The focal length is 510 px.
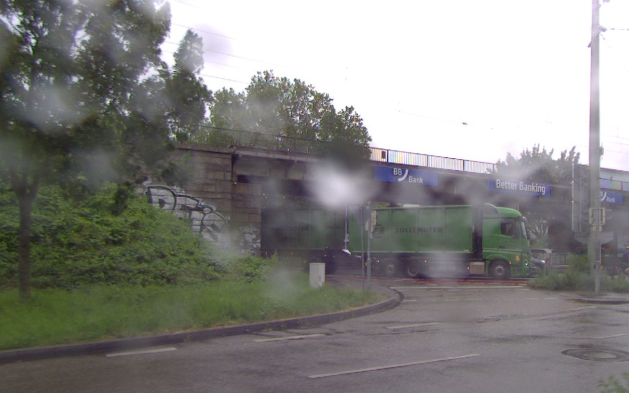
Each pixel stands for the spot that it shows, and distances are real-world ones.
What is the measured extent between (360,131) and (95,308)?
61.7 meters

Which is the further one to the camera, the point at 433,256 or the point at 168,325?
the point at 433,256

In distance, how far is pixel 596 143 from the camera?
68.5 ft

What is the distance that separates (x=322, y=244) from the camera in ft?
99.3

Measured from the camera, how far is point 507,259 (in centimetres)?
2546

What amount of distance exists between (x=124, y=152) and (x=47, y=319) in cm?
508

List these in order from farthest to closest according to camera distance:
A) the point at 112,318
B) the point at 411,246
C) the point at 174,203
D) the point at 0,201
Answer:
the point at 411,246
the point at 174,203
the point at 0,201
the point at 112,318

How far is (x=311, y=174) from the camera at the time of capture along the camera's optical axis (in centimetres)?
3074

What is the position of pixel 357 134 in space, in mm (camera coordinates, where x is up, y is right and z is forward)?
(7645, 5652, 66508)

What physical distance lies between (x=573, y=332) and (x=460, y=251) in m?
18.2

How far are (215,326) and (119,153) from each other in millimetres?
5205

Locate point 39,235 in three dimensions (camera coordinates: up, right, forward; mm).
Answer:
(-1196, -8577, 16494)

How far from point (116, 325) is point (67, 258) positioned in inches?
271

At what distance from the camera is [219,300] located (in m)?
11.2

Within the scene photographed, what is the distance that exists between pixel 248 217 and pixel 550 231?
37.0 metres

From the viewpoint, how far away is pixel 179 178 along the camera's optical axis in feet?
44.0

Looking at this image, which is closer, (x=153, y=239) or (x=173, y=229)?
(x=153, y=239)

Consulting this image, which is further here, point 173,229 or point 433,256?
point 433,256

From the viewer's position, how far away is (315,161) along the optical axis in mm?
30512

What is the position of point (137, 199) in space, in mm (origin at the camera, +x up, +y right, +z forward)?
(-130, -7429, 22131)

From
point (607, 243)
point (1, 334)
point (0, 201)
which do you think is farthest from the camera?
point (607, 243)

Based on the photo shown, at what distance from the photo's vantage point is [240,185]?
27.9 m

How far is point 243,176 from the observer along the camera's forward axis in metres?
32.6
